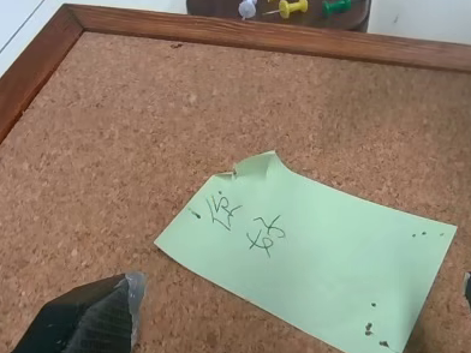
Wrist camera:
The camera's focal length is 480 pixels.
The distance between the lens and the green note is 137 mm.
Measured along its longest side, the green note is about 76 mm.
